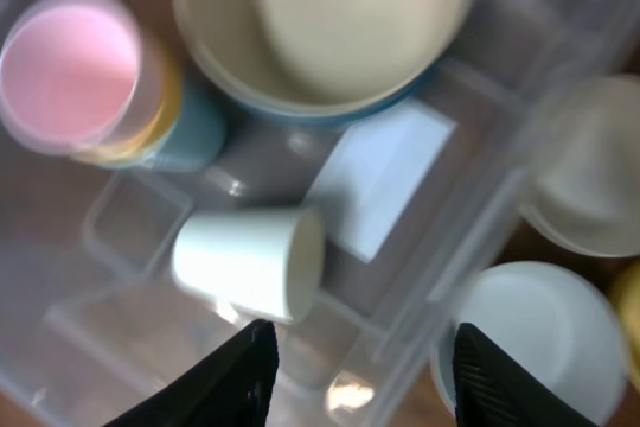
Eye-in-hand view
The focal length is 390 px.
In camera terms, does the TCP go up or down to point at the pink cup at (81,65)?
A) up
B) down
A)
Is the tool tip closer to the white bowl at (618,197) or the container at (72,368)?
A) the container
B) the white bowl
B)
If I wanted my jaws lined up with the pink cup at (81,65), how far would I slide sideways?
A) 14.3 centimeters to the right
B) 14.3 centimeters to the left
B)
